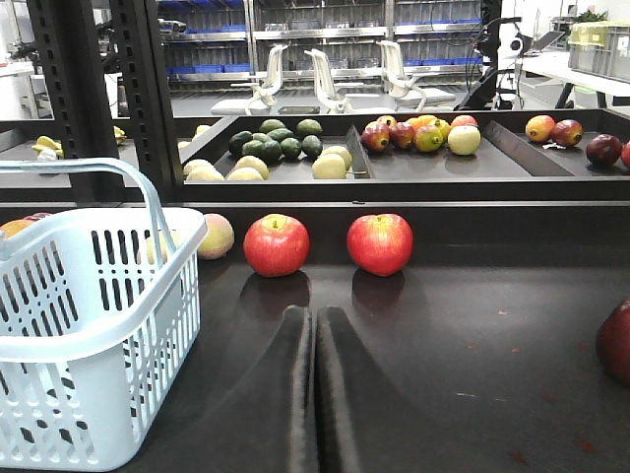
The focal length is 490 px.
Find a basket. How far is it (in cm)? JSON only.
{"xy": [121, 357], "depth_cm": 38.2}
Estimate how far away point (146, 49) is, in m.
0.793
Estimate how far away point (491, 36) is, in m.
2.159
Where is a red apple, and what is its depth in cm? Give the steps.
Location: (379, 238)
Edges: (347, 245), (412, 245)
Size in pixels = 412 - 347 = 65 px
True size ≈ 9.4 cm
Distance from the camera = focal length · true size / size in pixels = 490 · 9.4 / 65 = 70.9 cm
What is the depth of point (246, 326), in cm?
61.9
